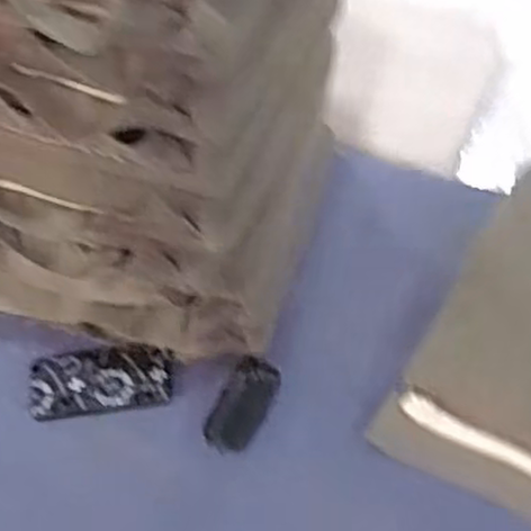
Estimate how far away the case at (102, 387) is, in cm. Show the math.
Endpoints: (27, 387), (176, 370)
Actual size ≈ 17.2 cm
Apparent size = √((176 - 27)² + (387 - 370)²) = 150 px
Focal length ≈ 820 px
Depth = focal length × actual size / apparent size = 820 × 17.2 / 150 = 94.0 cm
